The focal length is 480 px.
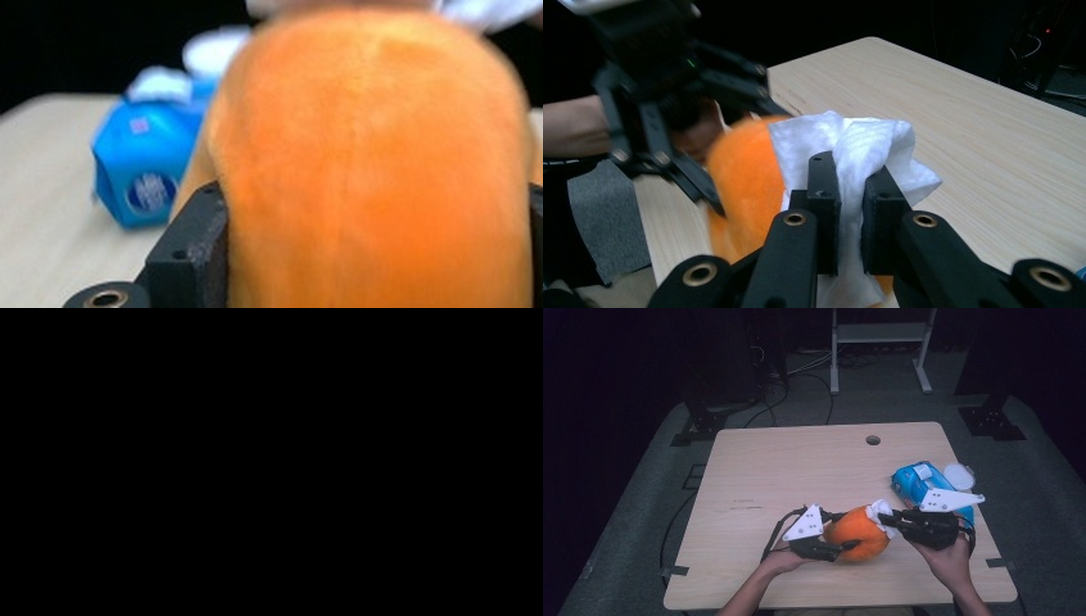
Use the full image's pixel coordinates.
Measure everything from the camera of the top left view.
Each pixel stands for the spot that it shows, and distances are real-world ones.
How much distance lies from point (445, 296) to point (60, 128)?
0.533 metres

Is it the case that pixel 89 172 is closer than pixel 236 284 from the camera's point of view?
No

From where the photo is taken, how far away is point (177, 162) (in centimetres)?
32.9

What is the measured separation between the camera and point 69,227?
373 millimetres

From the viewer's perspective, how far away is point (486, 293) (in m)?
0.073

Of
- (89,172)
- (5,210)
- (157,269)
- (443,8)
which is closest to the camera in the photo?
(157,269)

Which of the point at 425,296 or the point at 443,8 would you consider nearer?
the point at 425,296

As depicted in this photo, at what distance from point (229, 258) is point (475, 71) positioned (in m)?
0.059

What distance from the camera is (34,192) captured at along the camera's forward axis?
42.7 cm

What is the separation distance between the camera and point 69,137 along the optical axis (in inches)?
20.24

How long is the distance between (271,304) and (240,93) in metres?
0.042

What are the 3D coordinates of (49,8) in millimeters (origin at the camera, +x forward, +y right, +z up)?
(1214, -519, 344)

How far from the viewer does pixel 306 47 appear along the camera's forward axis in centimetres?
9.4

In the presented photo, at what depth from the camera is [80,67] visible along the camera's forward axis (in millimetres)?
1271

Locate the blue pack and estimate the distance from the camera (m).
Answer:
(150, 190), 0.335 m

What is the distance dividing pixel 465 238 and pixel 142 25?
3.918 feet

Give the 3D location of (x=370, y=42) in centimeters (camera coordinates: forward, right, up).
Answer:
(9.1, 1.9, 2.1)

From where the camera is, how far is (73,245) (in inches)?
13.94
